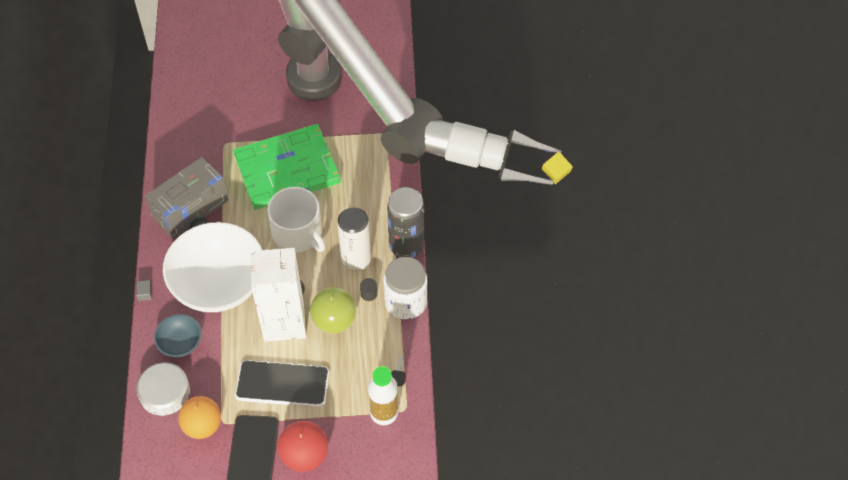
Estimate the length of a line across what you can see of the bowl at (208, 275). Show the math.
True size ≈ 16.0 cm
Endpoints: (201, 310), (219, 223)
Size in pixels = √((219 − 201)² + (310 − 223)²) = 89 px
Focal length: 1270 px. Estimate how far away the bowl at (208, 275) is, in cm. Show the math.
Distance = focal length × true size ÷ size in pixels = 1270 × 16.0 ÷ 89 = 228.3 cm
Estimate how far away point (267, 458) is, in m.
2.07
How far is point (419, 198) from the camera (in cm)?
217.2
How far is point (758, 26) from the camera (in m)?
3.60
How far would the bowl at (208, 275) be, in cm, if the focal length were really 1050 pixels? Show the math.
Distance = focal length × true size ÷ size in pixels = 1050 × 16.0 ÷ 89 = 188.8 cm
